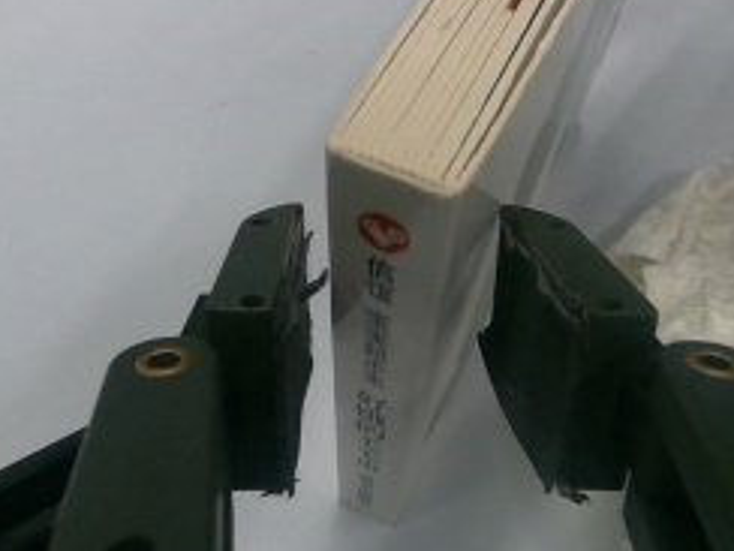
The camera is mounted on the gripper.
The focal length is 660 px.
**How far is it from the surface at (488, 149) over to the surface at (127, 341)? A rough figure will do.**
15 cm.

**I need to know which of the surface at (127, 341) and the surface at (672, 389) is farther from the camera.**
The surface at (127, 341).

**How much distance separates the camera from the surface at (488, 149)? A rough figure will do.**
8 cm.

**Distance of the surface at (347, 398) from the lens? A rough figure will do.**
12 cm.

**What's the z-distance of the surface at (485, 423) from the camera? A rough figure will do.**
19 cm.

